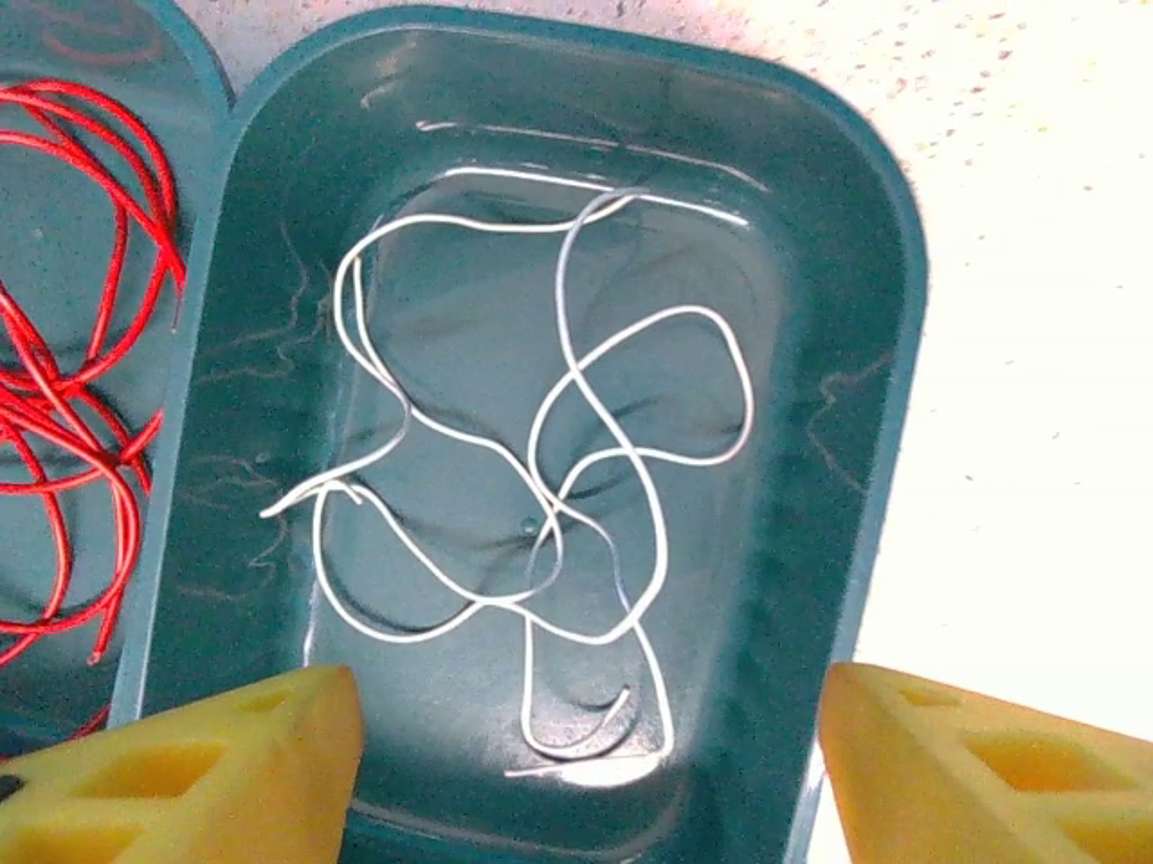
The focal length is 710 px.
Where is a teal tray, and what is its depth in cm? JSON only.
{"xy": [402, 108], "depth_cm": 18.1}
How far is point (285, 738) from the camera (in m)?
0.074
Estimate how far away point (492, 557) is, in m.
0.222
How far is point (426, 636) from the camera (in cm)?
22.4
